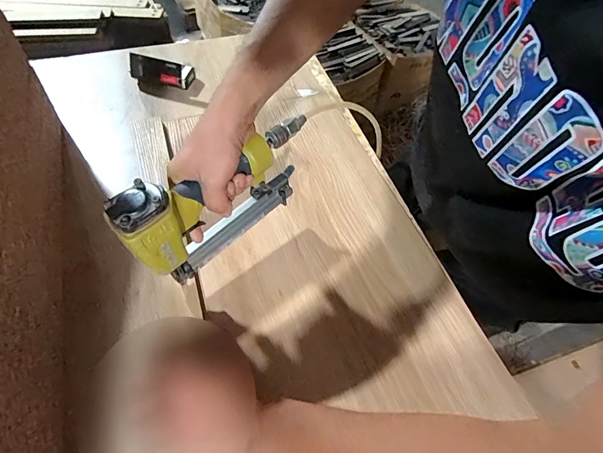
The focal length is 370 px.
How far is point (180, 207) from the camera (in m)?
0.433
